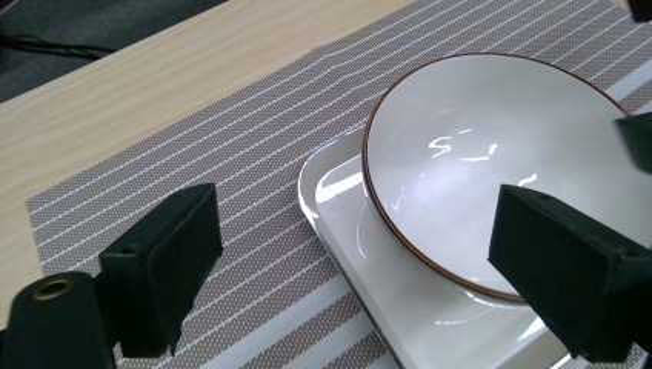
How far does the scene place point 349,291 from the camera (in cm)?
18.0

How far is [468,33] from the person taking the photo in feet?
0.858

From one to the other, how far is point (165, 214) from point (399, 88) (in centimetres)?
11.5

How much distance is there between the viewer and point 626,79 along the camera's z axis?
234 mm

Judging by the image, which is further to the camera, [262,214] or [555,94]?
[262,214]

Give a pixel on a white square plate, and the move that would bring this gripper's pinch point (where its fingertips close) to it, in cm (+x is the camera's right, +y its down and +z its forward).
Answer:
(400, 306), offset (2.9, 5.6, 6.1)

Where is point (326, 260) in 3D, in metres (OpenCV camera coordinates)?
(0.000, 0.043, 0.188)

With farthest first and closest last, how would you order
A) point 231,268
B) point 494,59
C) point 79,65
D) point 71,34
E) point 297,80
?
1. point 71,34
2. point 79,65
3. point 297,80
4. point 231,268
5. point 494,59

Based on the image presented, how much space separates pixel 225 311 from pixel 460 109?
0.165 meters

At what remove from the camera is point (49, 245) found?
0.660 feet

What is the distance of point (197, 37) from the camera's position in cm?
27.7

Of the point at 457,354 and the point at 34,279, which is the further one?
the point at 34,279

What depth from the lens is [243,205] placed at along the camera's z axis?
206 millimetres

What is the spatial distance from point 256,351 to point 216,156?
12.3 centimetres

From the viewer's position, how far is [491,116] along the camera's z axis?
0.578 feet

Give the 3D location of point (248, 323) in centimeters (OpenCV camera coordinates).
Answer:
(-4.1, 7.3, 17.6)

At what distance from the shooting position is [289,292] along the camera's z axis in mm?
182

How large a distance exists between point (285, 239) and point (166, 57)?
0.608 feet
